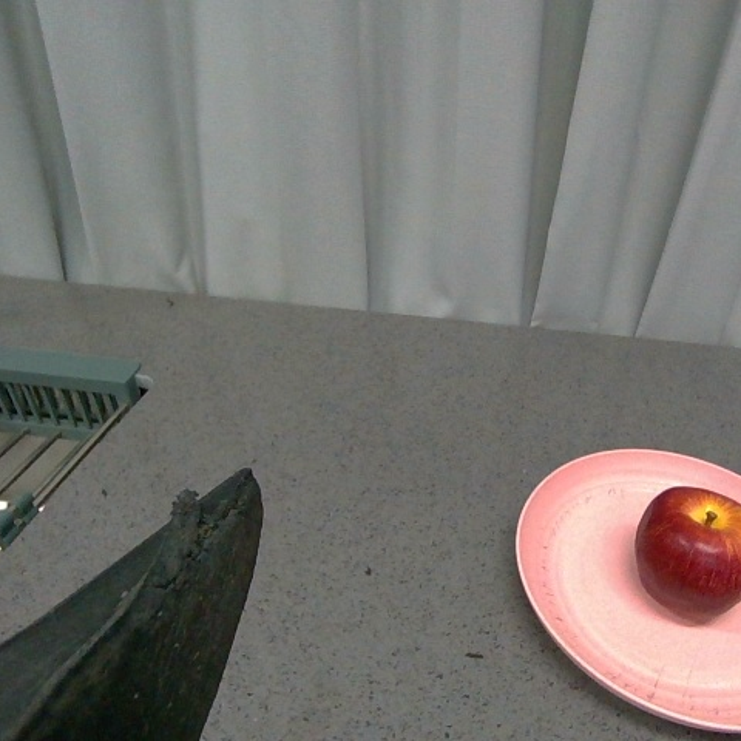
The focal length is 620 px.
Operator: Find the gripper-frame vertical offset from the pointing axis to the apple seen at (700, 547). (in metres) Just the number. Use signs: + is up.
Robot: -0.209
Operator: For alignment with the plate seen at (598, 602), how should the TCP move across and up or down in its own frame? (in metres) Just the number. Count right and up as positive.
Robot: 0.086, -0.271
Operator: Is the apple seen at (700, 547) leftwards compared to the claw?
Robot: No.
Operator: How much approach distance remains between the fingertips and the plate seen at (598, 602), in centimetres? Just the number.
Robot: 20.5
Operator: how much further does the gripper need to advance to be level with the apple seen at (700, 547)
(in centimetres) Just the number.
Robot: 19.4
